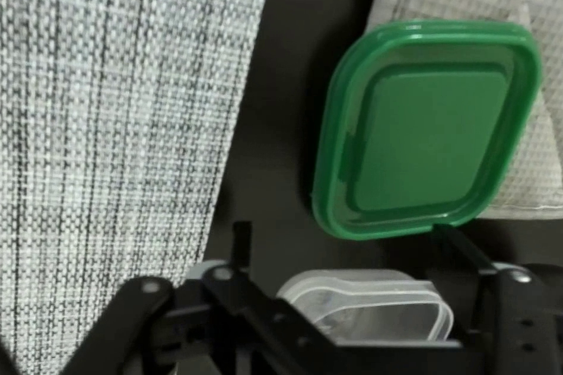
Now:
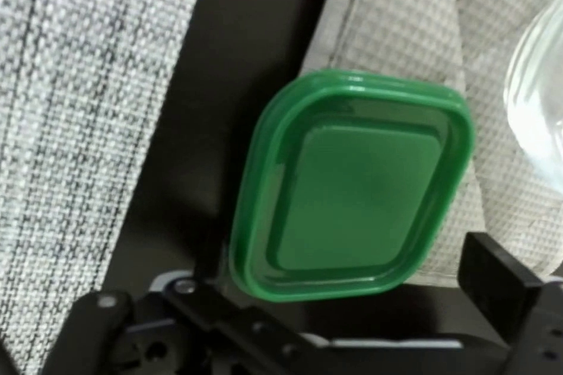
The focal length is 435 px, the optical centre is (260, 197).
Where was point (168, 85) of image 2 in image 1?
[251, 56]
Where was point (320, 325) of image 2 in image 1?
[398, 261]
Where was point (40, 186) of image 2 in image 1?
[155, 154]
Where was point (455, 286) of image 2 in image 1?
[530, 218]
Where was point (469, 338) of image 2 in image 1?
[548, 268]
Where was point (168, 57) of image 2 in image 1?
[250, 31]
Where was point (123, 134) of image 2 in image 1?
[217, 104]
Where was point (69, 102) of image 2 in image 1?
[174, 81]
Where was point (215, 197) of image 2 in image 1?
[297, 151]
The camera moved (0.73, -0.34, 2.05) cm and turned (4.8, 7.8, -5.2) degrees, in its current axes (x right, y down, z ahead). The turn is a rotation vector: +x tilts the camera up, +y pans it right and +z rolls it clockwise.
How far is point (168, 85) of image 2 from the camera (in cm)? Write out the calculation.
In image 1: (251, 56)
Lens distortion: small
With the camera's turn undone = (251, 56) rotated by (-4.8, -7.8, 5.2) degrees = (203, 91)
Disparity in x = 203 - 168 = 35 px
Pixels from centre = 203 - 260 = -57 px
Depth = (focal length · move right - pixels from centre · move ahead) / disparity = (435 · 0.73 - (-57) · 2.05) / 35 = (317.55 - (-116.85)) / 35 = 434.4 / 35 = 12.4 cm
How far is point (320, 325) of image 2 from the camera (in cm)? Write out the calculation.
In image 1: (398, 261)
Lens distortion: small
With the camera's turn undone = (398, 261) rotated by (-4.8, -7.8, 5.2) degrees = (329, 306)
Disparity in y = 306 - 325 = -19 px
Pixels from centre = 306 - 197 = 109 px
Depth = (focal length · move down - pixels from centre · move ahead) / disparity = (435 · (-0.34) - 109 · 2.05) / (-19) = (-147.9 - 223.45) / (-19) = -371.35 / (-19) = 19.5 cm
